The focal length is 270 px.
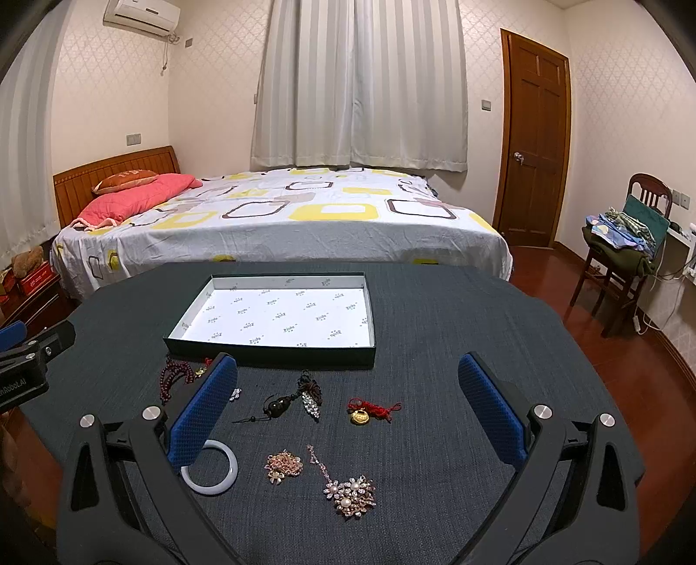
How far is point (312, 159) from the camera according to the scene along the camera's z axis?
1850 mm

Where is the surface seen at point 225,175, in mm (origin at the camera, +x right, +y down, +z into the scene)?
(-1046, -894, 1990)

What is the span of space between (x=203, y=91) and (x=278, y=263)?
6.863 feet

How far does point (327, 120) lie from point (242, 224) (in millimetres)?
1414

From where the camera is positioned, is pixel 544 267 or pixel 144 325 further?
pixel 544 267

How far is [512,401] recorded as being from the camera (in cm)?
7.0

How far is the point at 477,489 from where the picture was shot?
187 millimetres

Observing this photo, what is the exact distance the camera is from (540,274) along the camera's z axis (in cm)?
169.2

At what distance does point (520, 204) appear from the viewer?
6.400ft

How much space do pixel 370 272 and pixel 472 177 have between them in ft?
5.90

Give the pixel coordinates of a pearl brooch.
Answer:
(349,496)

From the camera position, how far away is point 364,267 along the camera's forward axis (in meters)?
0.64

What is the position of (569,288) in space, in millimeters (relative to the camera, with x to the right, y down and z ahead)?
(1658, 61, 1502)

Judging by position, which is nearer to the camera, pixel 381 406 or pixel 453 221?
pixel 381 406

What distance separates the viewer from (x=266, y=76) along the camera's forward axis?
1.52 m

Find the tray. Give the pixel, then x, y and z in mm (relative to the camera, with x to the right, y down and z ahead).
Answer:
[278, 350], at (-93, 93, 340)

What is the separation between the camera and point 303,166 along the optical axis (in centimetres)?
189.0

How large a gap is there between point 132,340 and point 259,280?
0.29m

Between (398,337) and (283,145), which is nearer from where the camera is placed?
(398,337)
